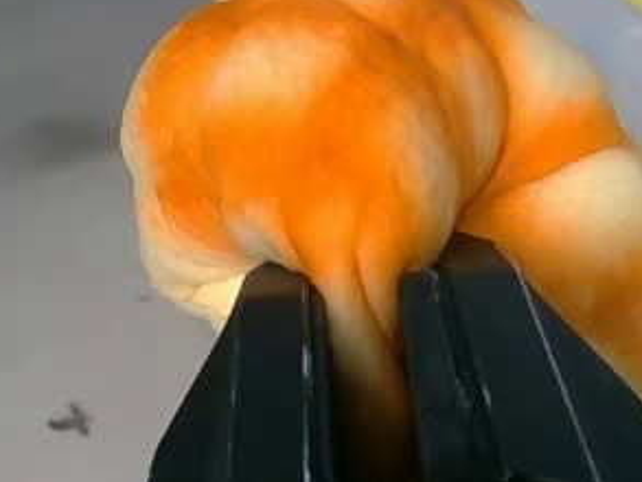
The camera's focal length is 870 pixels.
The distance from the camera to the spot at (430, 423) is 6.5 cm.
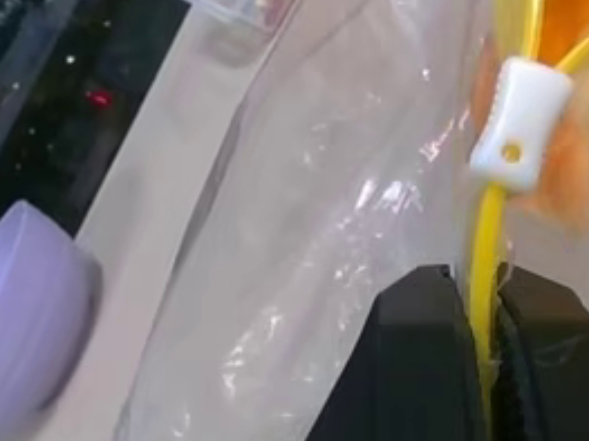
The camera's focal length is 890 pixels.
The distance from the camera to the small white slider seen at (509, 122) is 8.0 cm.
